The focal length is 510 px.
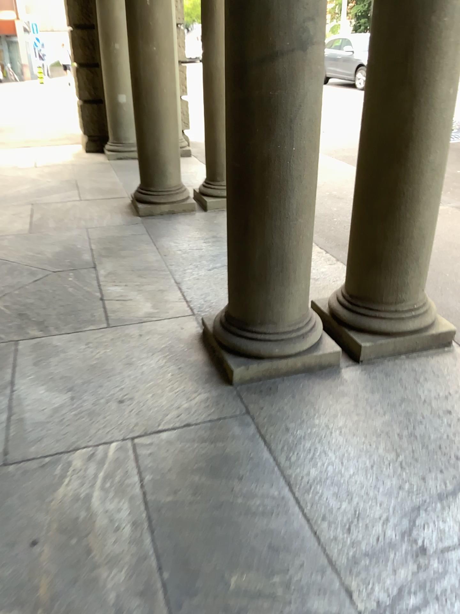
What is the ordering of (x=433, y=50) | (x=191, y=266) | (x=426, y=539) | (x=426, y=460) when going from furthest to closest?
(x=191, y=266)
(x=433, y=50)
(x=426, y=460)
(x=426, y=539)

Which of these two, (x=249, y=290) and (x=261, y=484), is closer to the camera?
(x=261, y=484)

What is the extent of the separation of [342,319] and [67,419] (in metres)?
1.46

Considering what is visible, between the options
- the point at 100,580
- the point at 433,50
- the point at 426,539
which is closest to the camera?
the point at 100,580

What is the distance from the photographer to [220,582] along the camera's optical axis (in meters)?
1.53

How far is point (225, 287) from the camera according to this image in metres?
3.34

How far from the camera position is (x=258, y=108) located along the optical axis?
2041 mm

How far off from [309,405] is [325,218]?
2685 millimetres

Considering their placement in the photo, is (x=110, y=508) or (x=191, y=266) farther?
(x=191, y=266)

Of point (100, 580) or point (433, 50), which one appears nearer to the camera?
point (100, 580)

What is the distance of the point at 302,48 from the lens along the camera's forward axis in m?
1.93

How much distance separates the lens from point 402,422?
2209 mm

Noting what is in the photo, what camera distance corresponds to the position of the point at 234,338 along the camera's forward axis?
8.09ft

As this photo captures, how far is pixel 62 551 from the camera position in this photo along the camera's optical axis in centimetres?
163

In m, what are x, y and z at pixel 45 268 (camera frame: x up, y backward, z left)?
(0.23, -3.78, 1.35)

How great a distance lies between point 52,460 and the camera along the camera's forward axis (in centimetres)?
199

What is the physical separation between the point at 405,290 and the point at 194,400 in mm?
1198

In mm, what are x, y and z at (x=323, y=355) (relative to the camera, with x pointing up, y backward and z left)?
(-272, -2557, -471)

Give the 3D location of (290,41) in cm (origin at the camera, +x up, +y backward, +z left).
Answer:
(96, -190, -23)

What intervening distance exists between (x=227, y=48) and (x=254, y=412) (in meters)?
1.52

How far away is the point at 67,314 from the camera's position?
3.12 meters

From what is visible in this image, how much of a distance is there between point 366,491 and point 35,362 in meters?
1.72

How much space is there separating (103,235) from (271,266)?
2.54 m
